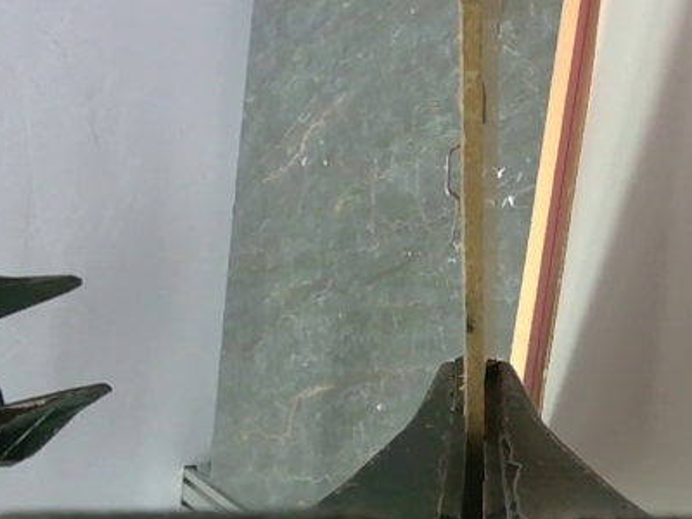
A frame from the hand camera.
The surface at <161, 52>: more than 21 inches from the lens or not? Yes
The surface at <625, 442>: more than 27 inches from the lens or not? No
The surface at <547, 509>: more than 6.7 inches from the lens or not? No
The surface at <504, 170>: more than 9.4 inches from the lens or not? Yes
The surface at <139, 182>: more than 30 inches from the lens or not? Yes
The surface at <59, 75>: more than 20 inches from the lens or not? Yes
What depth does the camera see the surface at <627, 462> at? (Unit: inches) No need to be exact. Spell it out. Sixteen inches
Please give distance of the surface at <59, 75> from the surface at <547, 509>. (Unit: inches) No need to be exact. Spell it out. Thirty-eight inches
